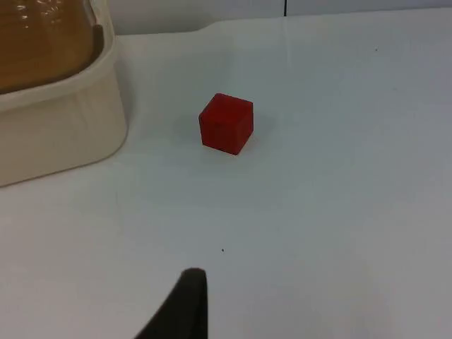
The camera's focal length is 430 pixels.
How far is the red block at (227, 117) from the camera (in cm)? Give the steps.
Actual size ≈ 6.6 cm
Opposite edges: (217, 149), (234, 97)
Apparent size = √((234 − 217)² + (149 − 97)²) = 55 px
Distance from the camera = focal length × actual size ÷ apparent size = 430 × 6.6 ÷ 55 = 51.6 cm
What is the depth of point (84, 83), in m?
0.434
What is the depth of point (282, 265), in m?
0.423
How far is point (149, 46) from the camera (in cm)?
69.6
